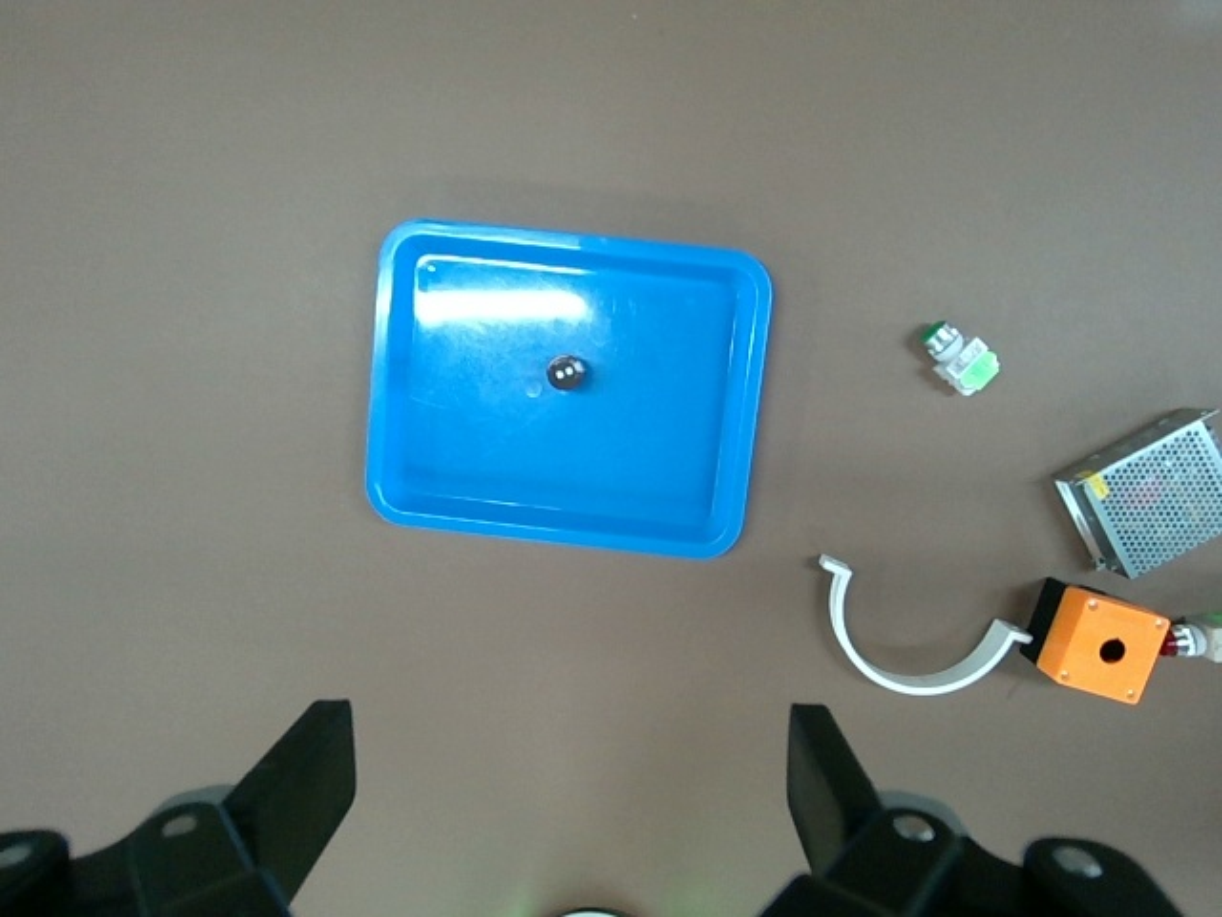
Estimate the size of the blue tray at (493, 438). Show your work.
Physical size ≈ 33.3 cm
Edge pixels: (372, 367), (757, 408)
Size in pixels = √((757 - 372)² + (408 - 367)²) = 387 px
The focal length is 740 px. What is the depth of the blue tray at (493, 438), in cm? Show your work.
Depth = focal length × physical size / size in pixels = 740 × 33.3 / 387 = 63.7 cm
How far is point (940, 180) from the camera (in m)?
0.626
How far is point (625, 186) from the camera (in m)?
0.637
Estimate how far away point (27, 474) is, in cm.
69.2
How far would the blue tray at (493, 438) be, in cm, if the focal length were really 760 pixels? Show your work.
Depth = focal length × physical size / size in pixels = 760 × 33.3 / 387 = 65.4 cm
